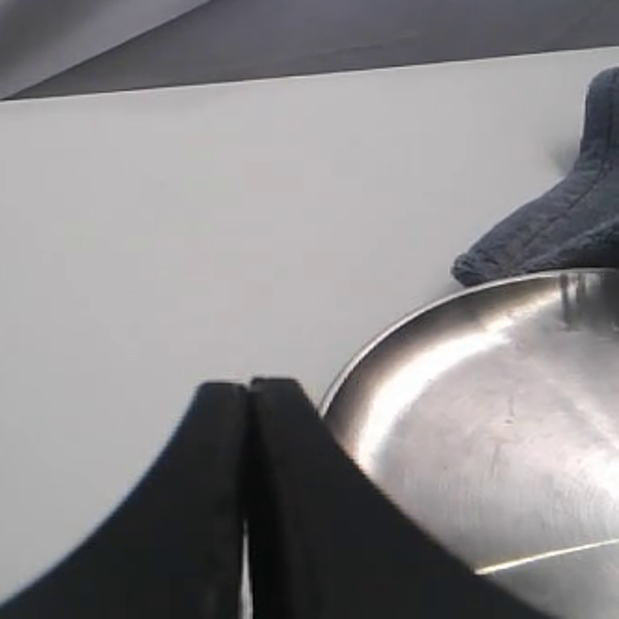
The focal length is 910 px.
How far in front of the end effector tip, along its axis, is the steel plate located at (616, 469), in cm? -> Approx. 17.5 cm.
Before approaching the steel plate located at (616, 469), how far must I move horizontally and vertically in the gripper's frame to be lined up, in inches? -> Go 5.1 in to the right and 4.6 in down.
